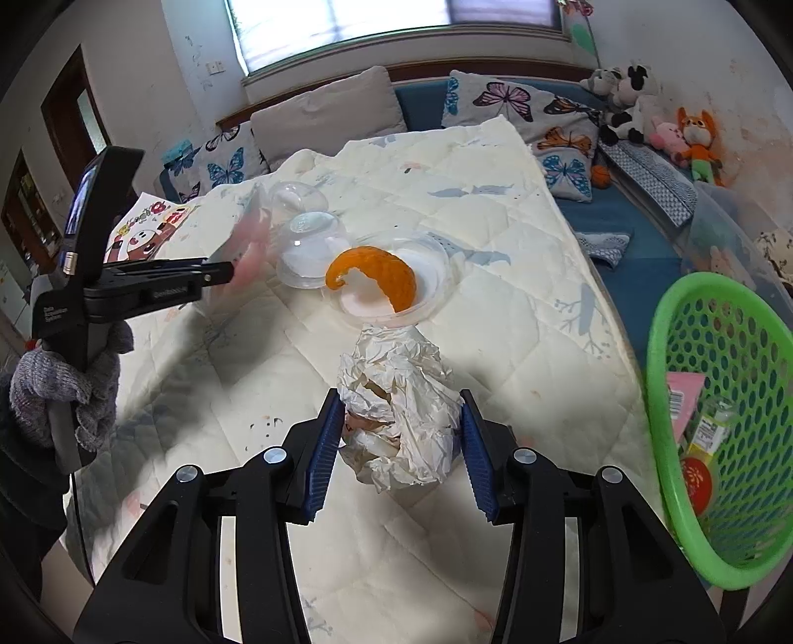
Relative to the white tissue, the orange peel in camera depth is farther.
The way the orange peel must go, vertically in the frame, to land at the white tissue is down.
